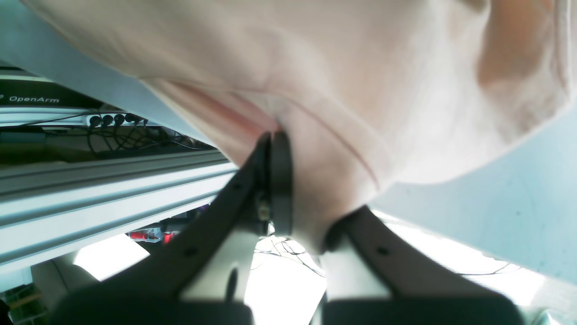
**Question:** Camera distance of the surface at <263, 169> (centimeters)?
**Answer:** about 10 cm

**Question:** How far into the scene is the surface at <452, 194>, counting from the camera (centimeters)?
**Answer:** about 14 cm

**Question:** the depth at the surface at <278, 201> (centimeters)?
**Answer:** about 9 cm

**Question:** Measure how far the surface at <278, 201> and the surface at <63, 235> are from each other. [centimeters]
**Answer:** about 23 cm

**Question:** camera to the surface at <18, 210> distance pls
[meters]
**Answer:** about 0.18 m

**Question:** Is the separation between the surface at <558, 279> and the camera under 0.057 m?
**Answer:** no

